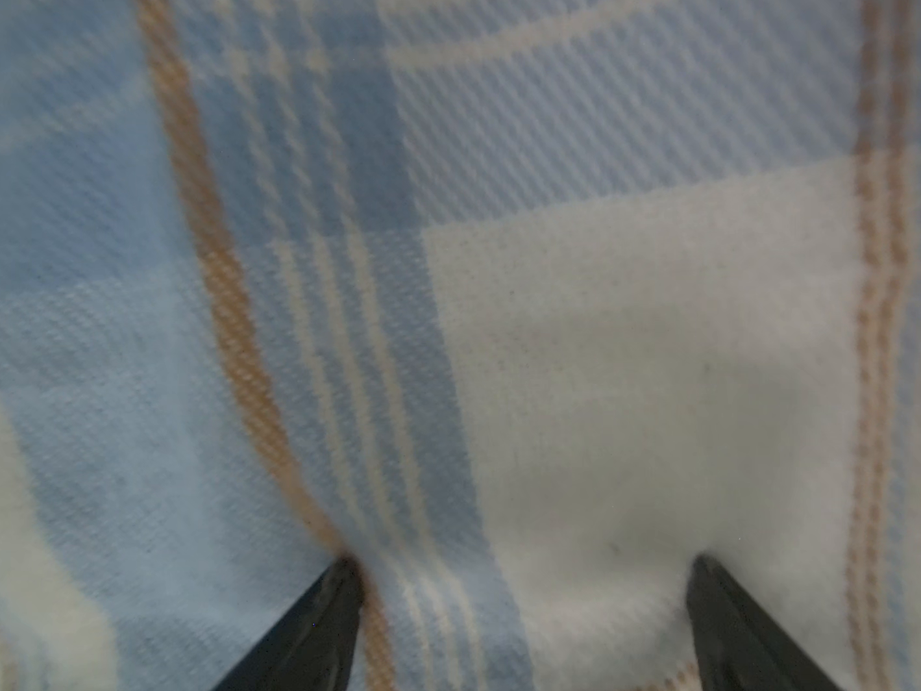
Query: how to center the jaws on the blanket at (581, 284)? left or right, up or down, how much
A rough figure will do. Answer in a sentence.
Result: To point right at the blanket at (581, 284), I need to shift 1 centimeter right and 6 centimeters up.
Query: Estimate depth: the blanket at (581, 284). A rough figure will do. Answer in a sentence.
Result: The estimated depth of the blanket at (581, 284) from the camera is 7 centimeters.
